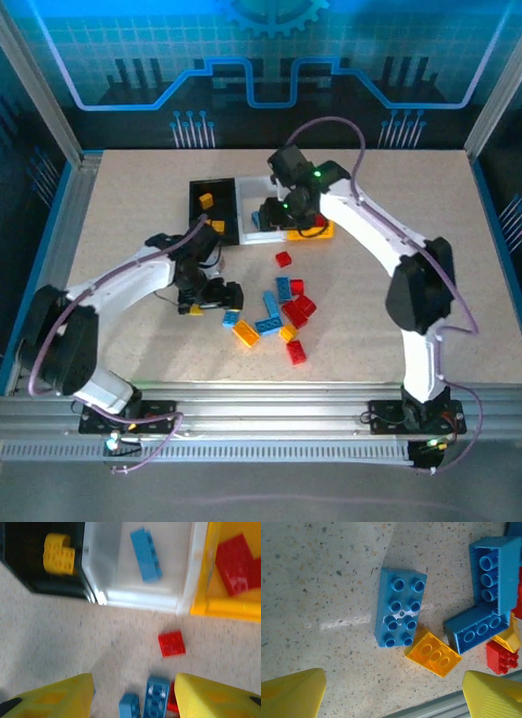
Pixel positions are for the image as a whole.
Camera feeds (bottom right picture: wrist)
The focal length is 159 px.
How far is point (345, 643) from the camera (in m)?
0.15
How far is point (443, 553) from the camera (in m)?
0.14
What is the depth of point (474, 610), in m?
0.16
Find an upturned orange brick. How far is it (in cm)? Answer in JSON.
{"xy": [432, 654], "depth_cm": 15.6}
